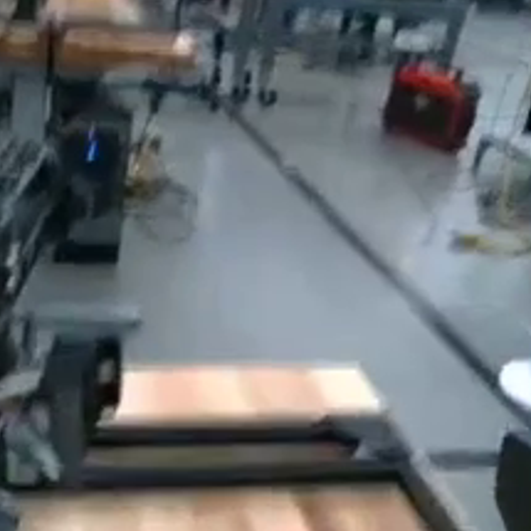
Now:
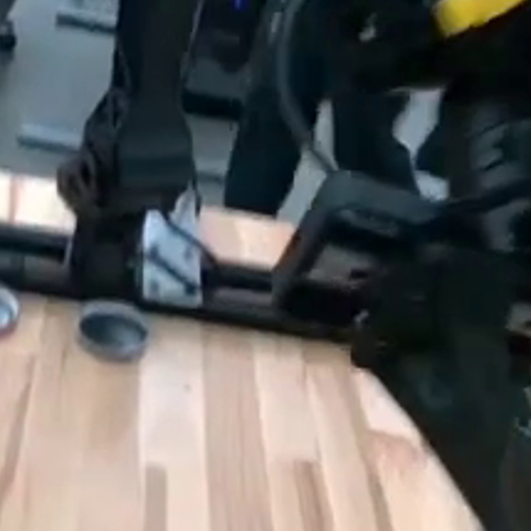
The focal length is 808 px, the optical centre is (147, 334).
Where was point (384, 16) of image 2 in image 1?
moved
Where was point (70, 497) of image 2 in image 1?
out of view
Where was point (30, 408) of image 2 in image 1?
out of view
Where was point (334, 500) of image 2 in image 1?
out of view
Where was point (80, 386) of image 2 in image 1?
out of view
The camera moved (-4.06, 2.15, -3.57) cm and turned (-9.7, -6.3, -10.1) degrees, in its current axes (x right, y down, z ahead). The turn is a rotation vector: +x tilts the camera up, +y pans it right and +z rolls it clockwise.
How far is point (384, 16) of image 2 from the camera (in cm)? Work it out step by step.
Match in image 1: it moved, so can't triangulate
Depth ≈ 31.7 cm
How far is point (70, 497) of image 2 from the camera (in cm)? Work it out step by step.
Match in image 1: out of view, so can't triangulate
Depth ≈ 52.5 cm
